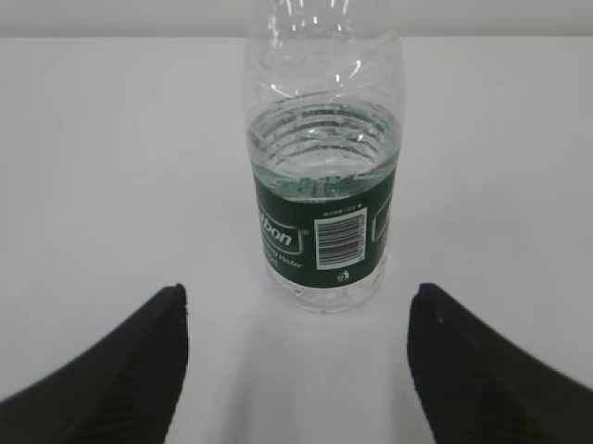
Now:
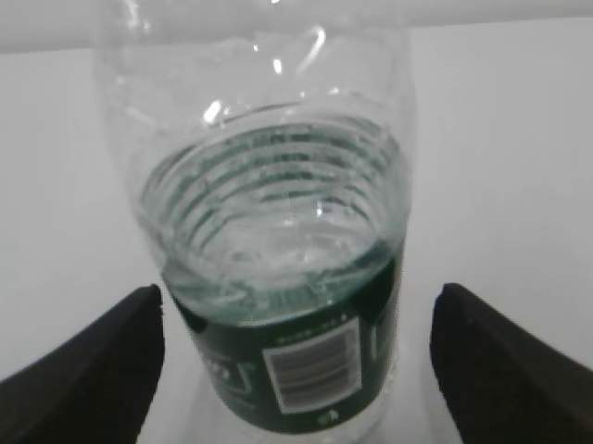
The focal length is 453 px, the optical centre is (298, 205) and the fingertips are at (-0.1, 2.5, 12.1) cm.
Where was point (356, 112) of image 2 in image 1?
[371, 98]
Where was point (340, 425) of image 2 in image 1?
[349, 285]
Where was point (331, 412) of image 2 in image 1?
[345, 272]
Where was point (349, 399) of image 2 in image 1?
[356, 265]
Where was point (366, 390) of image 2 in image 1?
[366, 263]
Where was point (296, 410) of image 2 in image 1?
[325, 267]
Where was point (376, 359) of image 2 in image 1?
[374, 241]
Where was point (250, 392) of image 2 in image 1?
[301, 252]
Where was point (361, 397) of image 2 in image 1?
[363, 268]
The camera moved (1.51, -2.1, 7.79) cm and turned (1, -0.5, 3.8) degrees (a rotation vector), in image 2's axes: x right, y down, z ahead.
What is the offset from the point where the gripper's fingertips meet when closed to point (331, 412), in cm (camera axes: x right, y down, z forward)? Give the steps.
In image 1: (345, 272)
Lens distortion: small
Without the rotation = (345, 272) rotated by (-1, 0.5, -3.8) degrees = (354, 277)
Parallax in y = 277 − 412 = -135 px
Pixels from centre = 277 − 205 = 72 px
Depth = (focal length × move down − pixels from centre × move ahead) / parallax = (453 × (-2.1) − 72 × 7.79) / (-135) = (-951.3 − 560.88) / (-135) = -1512.18 / (-135) = 11.2 cm
Right of the camera = (x − centre x) × depth / focal length = (331 − 298) × 11.2 / 453 = 0.8 cm
Down from the camera = (y − centre y) × depth / focal length = (412 − 205) × 11.2 / 453 = 5.1 cm
From the fingertips = (right, down, depth) − fingertips = (0.8, 5.1, 11.2) − (-0.1, 2.5, 12.1) = (0.9, 2.6, -0.9) cm
Would the fingertips close on that exact spot? no
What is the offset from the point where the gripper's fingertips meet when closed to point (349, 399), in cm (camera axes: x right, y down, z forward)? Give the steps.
In image 1: (356, 265)
Lens distortion: small
Without the rotation = (356, 265) rotated by (-1, 0.5, -3.8) degrees = (364, 269)
Parallax in y = 269 − 399 = -130 px
Pixels from centre = 269 − 205 = 64 px
Depth = (focal length × move down − pixels from centre × move ahead) / parallax = (453 × (-2.1) − 64 × 7.79) / (-130) = (-951.3 − 498.56) / (-130) = -1449.86 / (-130) = 11.2 cm
Right of the camera = (x − centre x) × depth / focal length = (349 − 298) × 11.2 / 453 = 1.3 cm
Down from the camera = (y − centre y) × depth / focal length = (399 − 205) × 11.2 / 453 = 4.8 cm
From the fingertips = (right, down, depth) − fingertips = (1.3, 4.8, 11.2) − (-0.1, 2.5, 12.1) = (1.4, 2.3, -0.9) cm
Would the fingertips close on that exact spot? maybe
